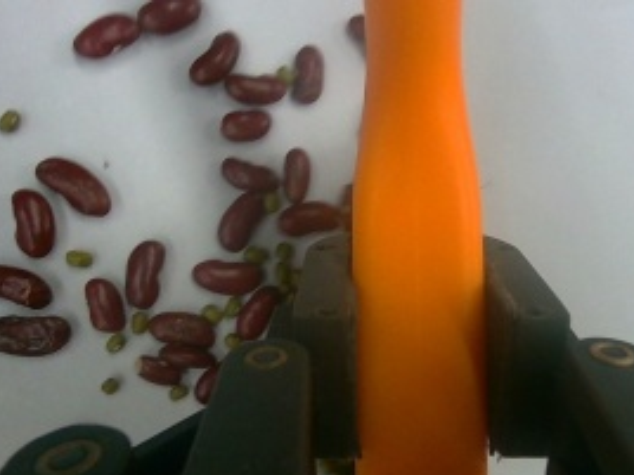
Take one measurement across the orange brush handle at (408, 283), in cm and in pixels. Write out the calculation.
True size ≈ 1.8 cm
Endpoints: (356, 284), (481, 282)
Size in pixels = √((481 − 356)² + (284 − 282)²) = 125 px
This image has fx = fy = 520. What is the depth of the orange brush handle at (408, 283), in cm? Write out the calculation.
Distance from the camera = focal length × true size ÷ size in pixels = 520 × 1.8 ÷ 125 = 7.5 cm
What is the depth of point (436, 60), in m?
0.07
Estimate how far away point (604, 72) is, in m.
0.18
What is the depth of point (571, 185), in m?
0.17
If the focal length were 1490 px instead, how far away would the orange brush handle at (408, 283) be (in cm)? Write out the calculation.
Distance from the camera = focal length × true size ÷ size in pixels = 1490 × 1.8 ÷ 125 = 21.5 cm
